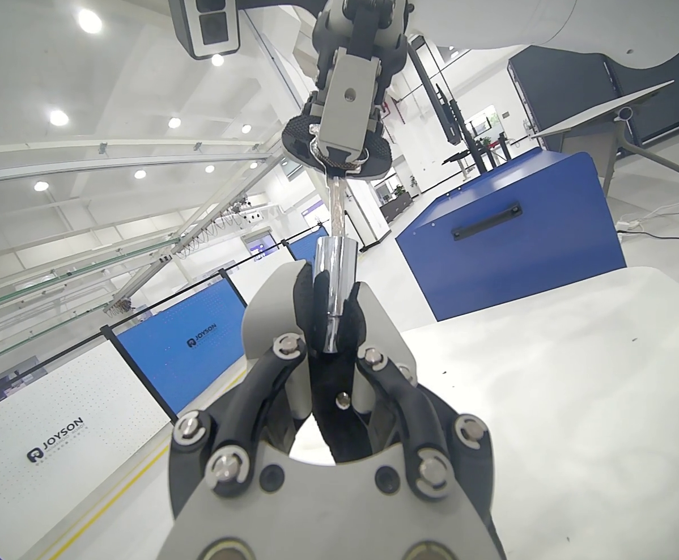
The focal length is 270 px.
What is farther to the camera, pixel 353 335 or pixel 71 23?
pixel 71 23

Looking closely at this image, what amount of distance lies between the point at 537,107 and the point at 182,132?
5324 millimetres

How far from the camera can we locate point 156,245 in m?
5.578

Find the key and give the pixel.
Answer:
(339, 207)

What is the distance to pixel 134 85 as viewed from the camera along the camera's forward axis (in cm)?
339.4

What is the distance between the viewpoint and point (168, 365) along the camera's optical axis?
2987mm

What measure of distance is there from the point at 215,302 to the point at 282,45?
161.62 inches

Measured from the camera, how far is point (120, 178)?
4399 millimetres

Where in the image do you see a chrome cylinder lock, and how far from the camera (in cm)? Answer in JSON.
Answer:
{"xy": [335, 267], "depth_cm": 11.3}

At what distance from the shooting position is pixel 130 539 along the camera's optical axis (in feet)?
4.746

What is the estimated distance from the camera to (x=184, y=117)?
4402mm

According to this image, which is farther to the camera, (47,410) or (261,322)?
(47,410)

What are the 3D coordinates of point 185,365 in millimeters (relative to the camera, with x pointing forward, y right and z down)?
(3054, -1809, 997)

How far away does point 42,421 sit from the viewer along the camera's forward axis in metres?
2.203

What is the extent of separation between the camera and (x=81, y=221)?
172.14 inches

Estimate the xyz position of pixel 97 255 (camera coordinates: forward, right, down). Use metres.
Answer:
(4.668, -4.421, -0.460)

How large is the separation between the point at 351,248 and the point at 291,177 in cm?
754.1

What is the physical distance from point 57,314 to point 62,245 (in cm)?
119.0

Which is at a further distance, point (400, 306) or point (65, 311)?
point (65, 311)
